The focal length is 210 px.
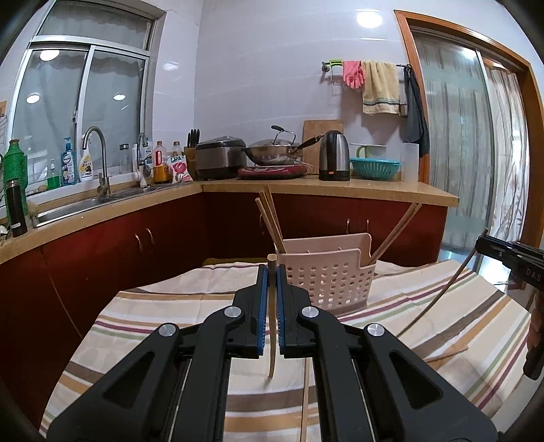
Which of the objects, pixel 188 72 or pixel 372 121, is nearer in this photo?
pixel 372 121

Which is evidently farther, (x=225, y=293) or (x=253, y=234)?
(x=253, y=234)

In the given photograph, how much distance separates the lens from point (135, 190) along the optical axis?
37.64 inches

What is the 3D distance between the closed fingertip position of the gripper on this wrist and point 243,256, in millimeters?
890

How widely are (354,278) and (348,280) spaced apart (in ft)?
0.039

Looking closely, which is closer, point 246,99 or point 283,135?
point 283,135

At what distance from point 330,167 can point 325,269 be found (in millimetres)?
650

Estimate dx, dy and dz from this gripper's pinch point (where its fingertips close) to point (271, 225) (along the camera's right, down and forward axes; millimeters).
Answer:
(-1, -26, 163)

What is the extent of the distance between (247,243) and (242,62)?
1.369 m

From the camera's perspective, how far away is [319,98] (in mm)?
1168

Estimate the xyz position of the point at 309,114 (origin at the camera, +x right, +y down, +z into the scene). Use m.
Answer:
(0.240, -0.677, 1.223)

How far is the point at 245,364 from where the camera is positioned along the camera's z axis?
261 millimetres

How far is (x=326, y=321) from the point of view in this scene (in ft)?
0.226

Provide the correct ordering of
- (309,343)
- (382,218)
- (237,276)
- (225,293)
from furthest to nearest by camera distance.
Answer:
1. (382,218)
2. (237,276)
3. (225,293)
4. (309,343)

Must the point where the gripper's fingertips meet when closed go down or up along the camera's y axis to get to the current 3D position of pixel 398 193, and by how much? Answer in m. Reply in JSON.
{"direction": "up", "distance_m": 0.127}

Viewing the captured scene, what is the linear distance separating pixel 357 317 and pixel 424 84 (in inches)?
54.74

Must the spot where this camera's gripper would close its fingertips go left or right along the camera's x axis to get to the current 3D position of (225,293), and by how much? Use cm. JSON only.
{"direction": "left", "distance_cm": 10.9}

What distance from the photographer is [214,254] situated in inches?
42.51

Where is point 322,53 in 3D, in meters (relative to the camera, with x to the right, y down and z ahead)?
(0.335, -1.117, 1.055)

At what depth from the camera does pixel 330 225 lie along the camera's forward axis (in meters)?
0.789

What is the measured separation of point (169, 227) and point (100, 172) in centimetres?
51.7

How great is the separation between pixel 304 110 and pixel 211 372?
1422mm

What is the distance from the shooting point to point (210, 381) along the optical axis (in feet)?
0.135

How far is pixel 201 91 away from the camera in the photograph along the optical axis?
1.480 meters

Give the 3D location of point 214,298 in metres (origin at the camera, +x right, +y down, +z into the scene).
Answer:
(-0.127, 0.172, 0.425)

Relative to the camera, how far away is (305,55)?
1.102 m

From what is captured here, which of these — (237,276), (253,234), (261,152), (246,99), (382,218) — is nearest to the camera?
(237,276)
